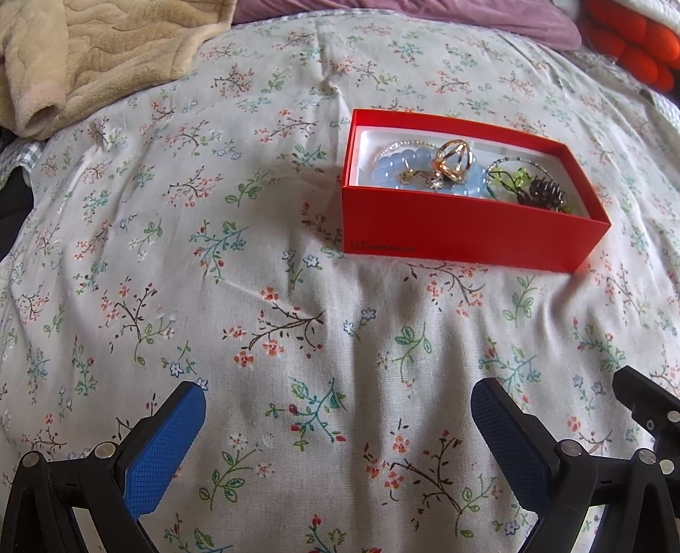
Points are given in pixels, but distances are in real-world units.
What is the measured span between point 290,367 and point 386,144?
165 millimetres

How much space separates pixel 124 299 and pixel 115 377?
60 millimetres

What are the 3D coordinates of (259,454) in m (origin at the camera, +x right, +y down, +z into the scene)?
(-0.041, 0.087, 0.137)

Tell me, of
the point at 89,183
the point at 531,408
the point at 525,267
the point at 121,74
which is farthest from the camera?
the point at 121,74

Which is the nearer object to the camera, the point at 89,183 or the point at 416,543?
the point at 416,543

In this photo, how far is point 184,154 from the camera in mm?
268

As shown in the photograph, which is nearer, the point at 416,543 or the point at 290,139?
the point at 416,543

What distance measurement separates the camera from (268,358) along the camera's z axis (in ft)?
0.538

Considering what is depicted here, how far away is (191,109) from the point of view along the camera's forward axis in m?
0.322

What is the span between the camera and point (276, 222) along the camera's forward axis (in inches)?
8.26

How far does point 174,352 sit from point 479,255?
20.2cm

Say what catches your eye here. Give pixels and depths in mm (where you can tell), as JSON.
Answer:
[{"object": "red box", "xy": [467, 232], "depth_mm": 170}, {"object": "beige blanket", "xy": [85, 55]}, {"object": "pale blue bead bracelet", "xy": [391, 169]}, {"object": "green bead string", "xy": [508, 179]}]

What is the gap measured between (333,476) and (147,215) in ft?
0.821

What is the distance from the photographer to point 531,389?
149 millimetres

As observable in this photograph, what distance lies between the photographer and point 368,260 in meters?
0.195

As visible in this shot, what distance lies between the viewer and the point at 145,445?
65 mm

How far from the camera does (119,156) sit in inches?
12.35

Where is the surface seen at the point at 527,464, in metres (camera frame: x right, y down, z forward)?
(0.053, 0.051, 0.064)
